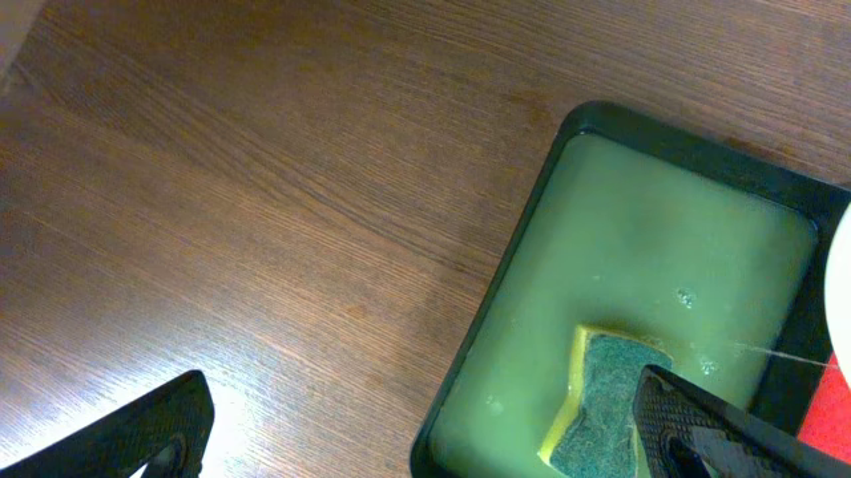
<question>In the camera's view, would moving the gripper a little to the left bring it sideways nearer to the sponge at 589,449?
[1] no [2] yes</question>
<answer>1</answer>
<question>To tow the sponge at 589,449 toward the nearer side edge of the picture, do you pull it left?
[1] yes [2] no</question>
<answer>2</answer>
